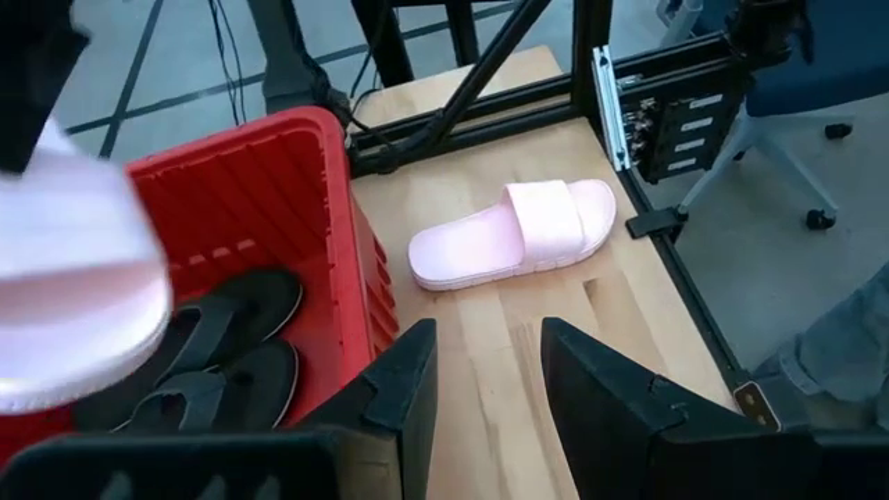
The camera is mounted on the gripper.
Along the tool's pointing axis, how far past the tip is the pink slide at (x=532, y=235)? 36.8 centimeters.
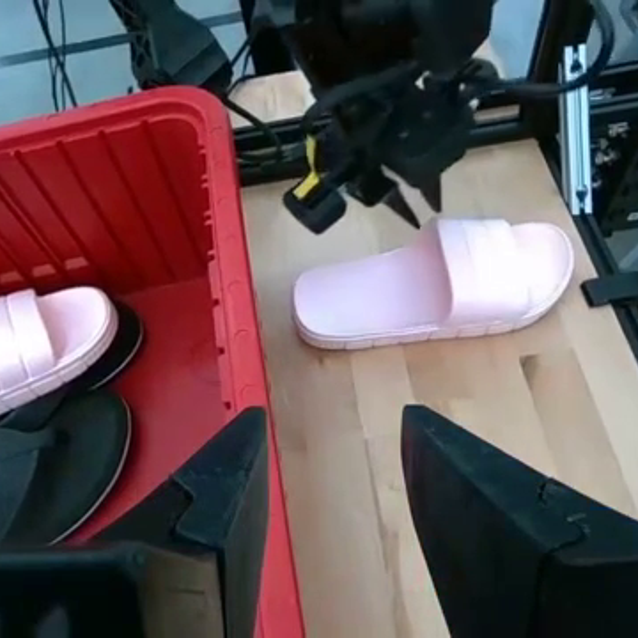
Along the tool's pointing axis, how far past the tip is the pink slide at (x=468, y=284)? 35.5 centimeters.
